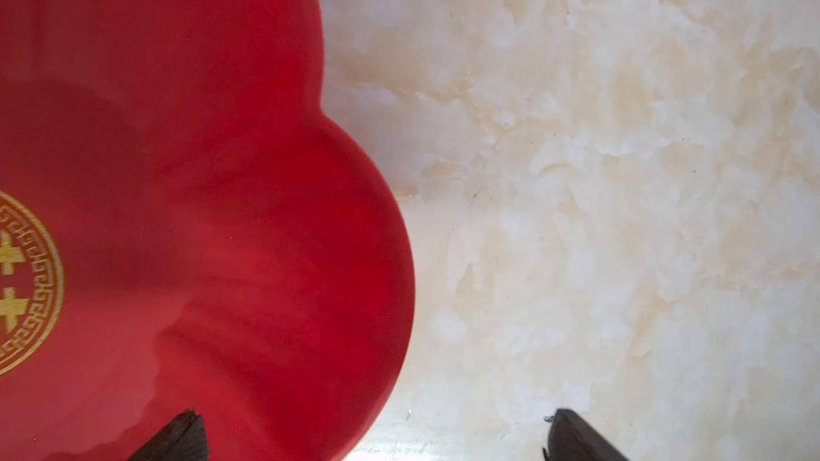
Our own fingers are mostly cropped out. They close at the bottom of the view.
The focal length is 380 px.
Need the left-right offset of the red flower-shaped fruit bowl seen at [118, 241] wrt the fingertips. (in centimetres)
Left 8.0 cm
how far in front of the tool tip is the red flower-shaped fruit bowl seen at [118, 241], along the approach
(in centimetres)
About 4.2 cm
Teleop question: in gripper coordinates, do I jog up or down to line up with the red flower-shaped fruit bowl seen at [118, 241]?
Up
